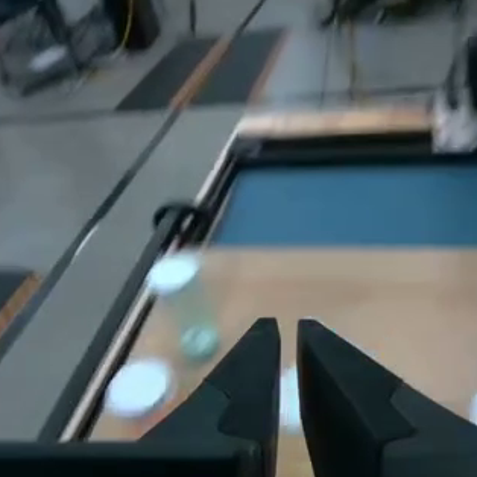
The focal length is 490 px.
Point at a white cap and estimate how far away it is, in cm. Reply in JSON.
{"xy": [138, 391], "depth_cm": 19.8}
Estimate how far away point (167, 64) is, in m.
3.661
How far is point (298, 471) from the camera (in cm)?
21.7
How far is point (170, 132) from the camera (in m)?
2.810
